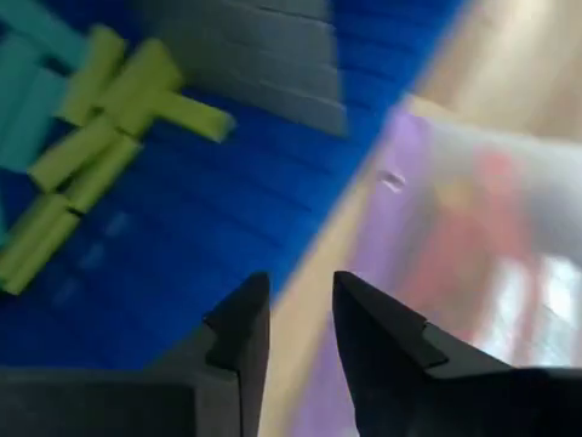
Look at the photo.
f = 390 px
> depth from camera for point (439, 257)
Use a full sentence.
Relative to the camera, point (439, 257) sits at a depth of 27.2 centimeters.
> From the camera, how far is point (308, 353)? Use a full sentence.
Point (308, 353) sits 25.8 centimeters from the camera.
> quick q: point (547, 154) farther from cam than point (543, 382)?
yes
> What's the z-distance of point (517, 169) from the camera? Use a full sentence.
Point (517, 169) sits 29.2 centimeters from the camera.
> Report the depth value at point (513, 381). Use a full sentence.
Along the camera's viewing axis, point (513, 381) is 3.9 centimeters out.
> Tell me how far it is between point (323, 345) and point (543, 382). Use a full sentence.
From point (323, 345) to point (543, 382) it is 23.3 centimeters.
> what depth is point (323, 345) at
Use a full sentence.
The distance between the lens and point (323, 345) is 25.9 centimeters.
